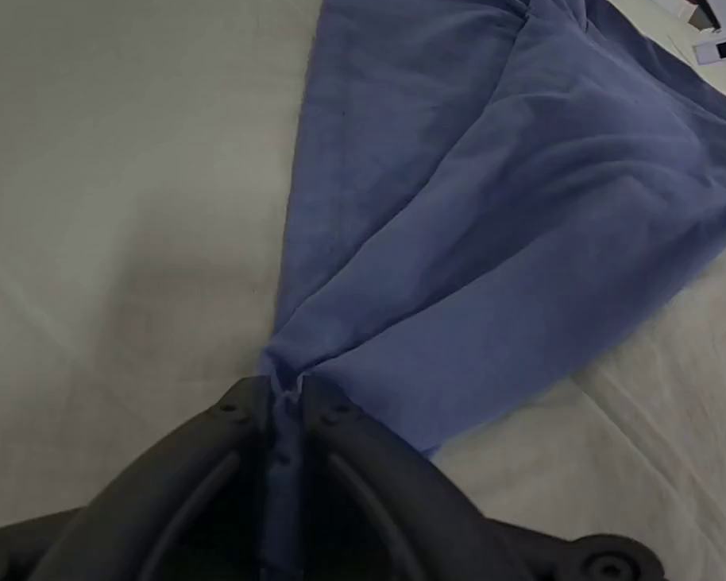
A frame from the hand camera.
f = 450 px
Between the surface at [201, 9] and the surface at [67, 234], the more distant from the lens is the surface at [201, 9].
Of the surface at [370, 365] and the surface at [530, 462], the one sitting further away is the surface at [530, 462].
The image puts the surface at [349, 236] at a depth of 7 inches.
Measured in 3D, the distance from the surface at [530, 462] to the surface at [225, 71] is 8 inches.
